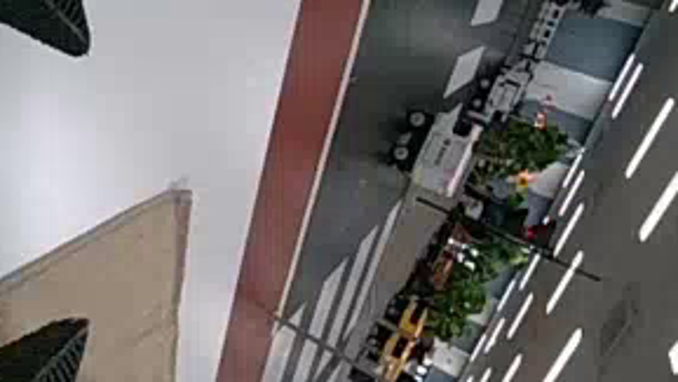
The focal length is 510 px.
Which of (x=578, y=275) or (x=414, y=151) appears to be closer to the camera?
(x=414, y=151)

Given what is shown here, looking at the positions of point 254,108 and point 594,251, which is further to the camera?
point 594,251

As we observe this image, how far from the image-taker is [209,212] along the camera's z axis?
0.55 metres

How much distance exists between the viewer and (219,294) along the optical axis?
2.171 ft

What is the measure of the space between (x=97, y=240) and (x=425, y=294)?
1018.3 centimetres

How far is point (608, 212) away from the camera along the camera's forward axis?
7.95 m

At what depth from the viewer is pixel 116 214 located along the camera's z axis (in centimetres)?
40.6

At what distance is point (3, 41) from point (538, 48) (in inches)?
544.41

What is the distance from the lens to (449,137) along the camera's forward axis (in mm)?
4791

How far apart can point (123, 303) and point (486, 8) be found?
696.7 cm

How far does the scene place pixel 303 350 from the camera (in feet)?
16.81

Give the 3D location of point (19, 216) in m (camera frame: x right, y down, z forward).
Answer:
(-0.211, 0.017, 0.318)

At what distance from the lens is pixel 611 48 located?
12225 millimetres

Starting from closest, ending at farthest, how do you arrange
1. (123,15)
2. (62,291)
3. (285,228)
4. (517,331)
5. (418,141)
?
(123,15), (62,291), (285,228), (418,141), (517,331)

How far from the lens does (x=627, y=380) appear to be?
15.212 feet

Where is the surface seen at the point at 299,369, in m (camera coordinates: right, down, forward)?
(-0.431, 1.879, 5.352)

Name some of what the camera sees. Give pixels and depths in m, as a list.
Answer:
- towel [137, 317]: 0.490 m

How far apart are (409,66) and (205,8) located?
415.7 centimetres
